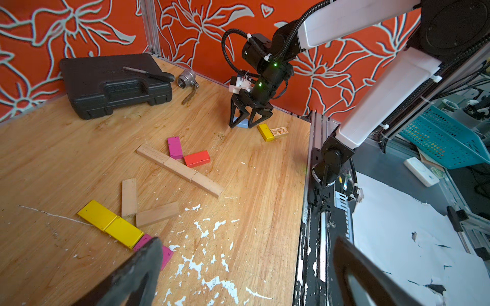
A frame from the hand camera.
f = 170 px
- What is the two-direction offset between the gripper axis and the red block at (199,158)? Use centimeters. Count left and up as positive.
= [12.2, -13.3]
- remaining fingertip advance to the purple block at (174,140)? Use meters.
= 0.349
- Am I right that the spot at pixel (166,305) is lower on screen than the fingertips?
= yes
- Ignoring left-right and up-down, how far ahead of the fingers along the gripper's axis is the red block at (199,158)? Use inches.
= 12.4
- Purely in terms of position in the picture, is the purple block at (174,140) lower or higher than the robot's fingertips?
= higher
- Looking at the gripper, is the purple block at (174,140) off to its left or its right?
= left
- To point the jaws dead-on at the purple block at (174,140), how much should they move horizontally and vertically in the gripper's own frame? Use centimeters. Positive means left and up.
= [19.4, -10.1]
